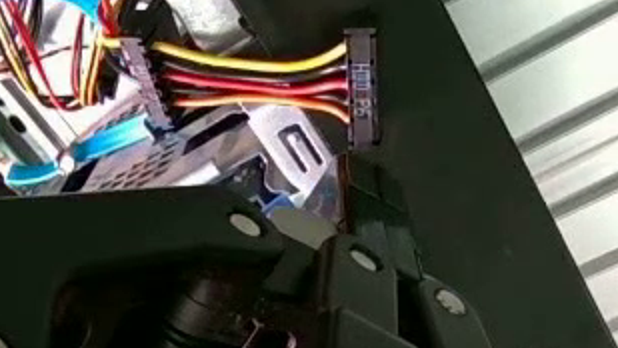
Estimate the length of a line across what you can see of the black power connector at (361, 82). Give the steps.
Actual span ≈ 2.3 cm
Opposite edges: (360, 28), (364, 148)
Span in pixels = √((364 - 360)² + (148 - 28)²) = 120 px
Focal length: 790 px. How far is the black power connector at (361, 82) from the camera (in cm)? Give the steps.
Depth = focal length · actual span / span in pixels = 790 · 2.3 / 120 = 15.1 cm
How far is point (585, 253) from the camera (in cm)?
39.9
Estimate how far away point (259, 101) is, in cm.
16.8
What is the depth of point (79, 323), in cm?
9.7
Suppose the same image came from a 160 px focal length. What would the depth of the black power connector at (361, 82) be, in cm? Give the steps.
Depth = focal length · actual span / span in pixels = 160 · 2.3 / 120 = 3.1 cm
